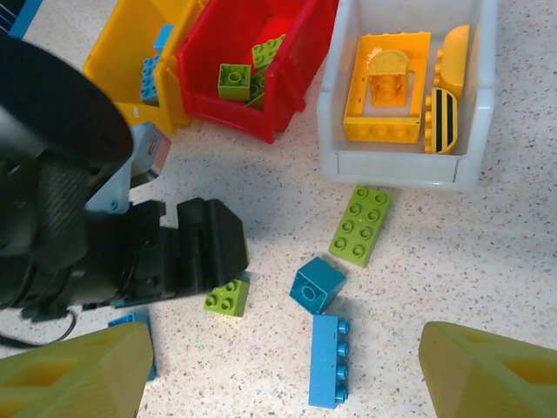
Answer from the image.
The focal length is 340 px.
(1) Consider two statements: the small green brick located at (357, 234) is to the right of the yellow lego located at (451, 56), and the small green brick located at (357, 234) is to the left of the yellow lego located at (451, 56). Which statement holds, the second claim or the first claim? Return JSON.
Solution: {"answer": "the second claim"}
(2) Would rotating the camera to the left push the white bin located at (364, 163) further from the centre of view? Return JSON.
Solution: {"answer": "yes"}
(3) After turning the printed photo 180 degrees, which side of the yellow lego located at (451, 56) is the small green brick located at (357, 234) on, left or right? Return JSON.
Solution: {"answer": "right"}
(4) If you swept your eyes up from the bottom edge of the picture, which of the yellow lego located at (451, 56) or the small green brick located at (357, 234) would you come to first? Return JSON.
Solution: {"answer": "the small green brick"}
